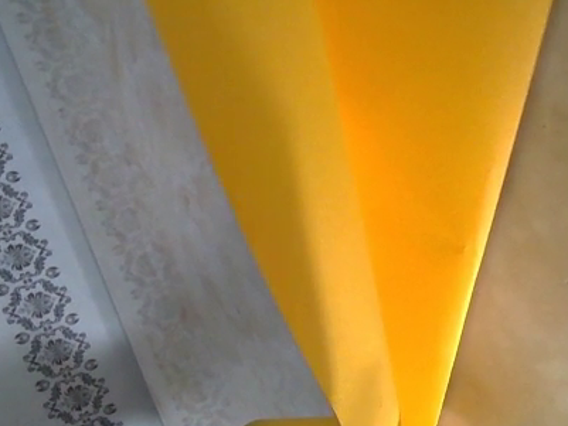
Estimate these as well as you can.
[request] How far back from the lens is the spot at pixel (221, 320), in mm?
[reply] 333 mm
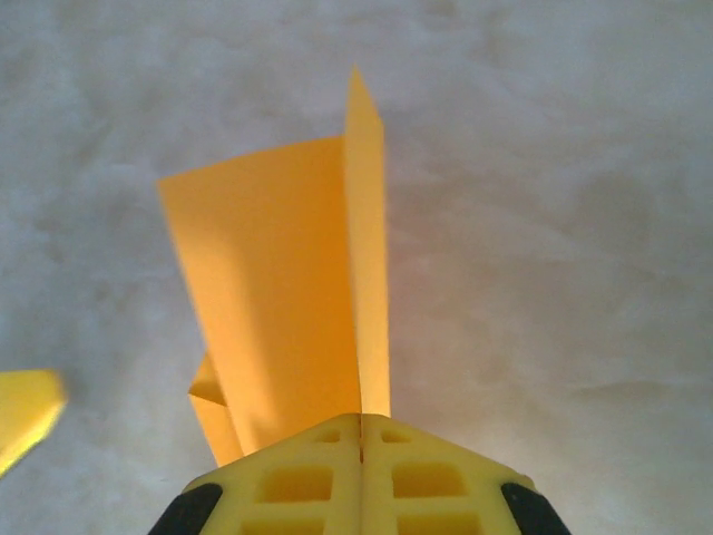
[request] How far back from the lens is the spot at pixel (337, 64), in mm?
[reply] 185 mm
